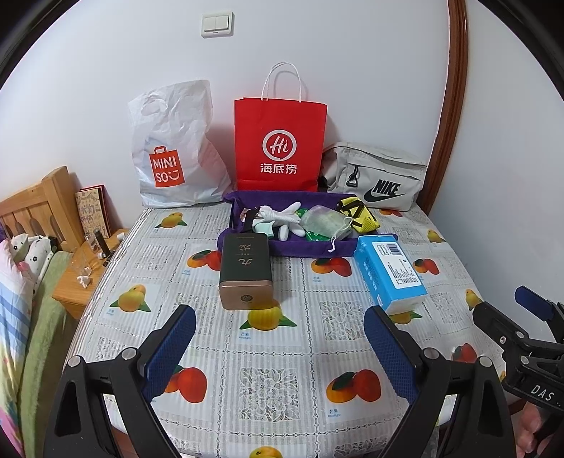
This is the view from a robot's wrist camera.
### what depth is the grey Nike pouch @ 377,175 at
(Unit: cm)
57.6

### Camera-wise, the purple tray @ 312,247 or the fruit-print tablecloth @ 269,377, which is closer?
fruit-print tablecloth

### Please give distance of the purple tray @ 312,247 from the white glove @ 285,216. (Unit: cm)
8.3

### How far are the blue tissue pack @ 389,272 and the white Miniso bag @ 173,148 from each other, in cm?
50.6

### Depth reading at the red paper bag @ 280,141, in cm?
52.5

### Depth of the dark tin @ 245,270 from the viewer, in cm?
32.1

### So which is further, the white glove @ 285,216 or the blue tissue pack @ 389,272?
white glove

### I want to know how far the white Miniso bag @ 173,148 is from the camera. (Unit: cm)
42.7

